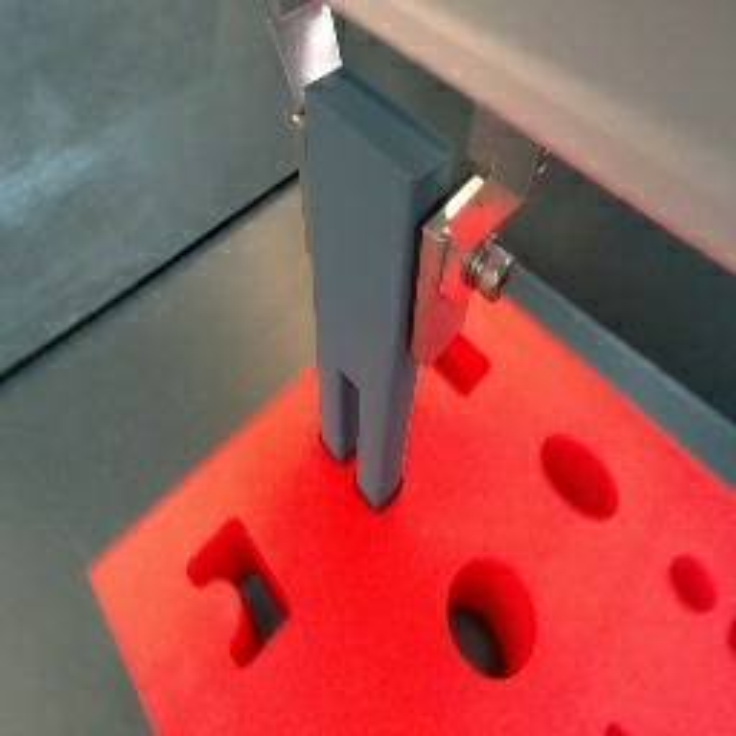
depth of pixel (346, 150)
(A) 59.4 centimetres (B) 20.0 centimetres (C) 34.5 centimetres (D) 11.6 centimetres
(D) 11.6 centimetres
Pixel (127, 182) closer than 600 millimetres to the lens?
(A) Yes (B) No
(A) Yes
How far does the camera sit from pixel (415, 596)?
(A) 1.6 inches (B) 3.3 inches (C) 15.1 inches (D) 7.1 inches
(D) 7.1 inches
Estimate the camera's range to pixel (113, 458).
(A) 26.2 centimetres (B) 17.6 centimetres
(A) 26.2 centimetres
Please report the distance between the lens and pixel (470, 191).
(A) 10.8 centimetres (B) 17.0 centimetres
(A) 10.8 centimetres
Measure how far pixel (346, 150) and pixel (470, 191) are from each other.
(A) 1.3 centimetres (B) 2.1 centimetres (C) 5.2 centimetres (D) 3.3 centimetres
(D) 3.3 centimetres
